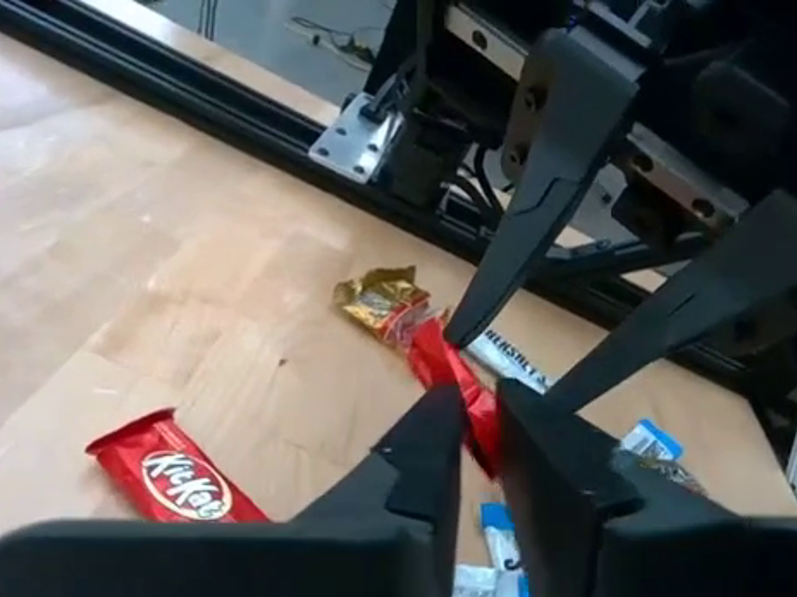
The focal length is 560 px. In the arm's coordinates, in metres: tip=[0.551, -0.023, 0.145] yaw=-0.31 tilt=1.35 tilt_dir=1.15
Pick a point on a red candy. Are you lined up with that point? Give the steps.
Red candy: at (179, 491)
Going straight down, the gripper lands: below the picture
Offset right in the picture ~ -0.051 m
Offset up in the picture ~ 0.053 m
Picture right, in the arm's axes = (cos(yaw), sin(yaw)) = (cos(-0.31), sin(-0.31)) = (0.952, -0.305)
Picture up, in the arm's axes = (-sin(yaw), cos(yaw)) = (0.305, 0.952)
Move = offset right * picture right + offset up * picture up = -0.051 * (0.952, -0.305) + 0.053 * (0.305, 0.952) = (-0.032, 0.066) m
New position = tip + move = (0.551, -0.023) + (-0.032, 0.066) = (0.519, 0.043) m
Length of the move = sqrt((-0.032)**2 + 0.066**2) = 0.073 m
Lined up (within 0.02 m)? 0.073 >= 0.02, so no
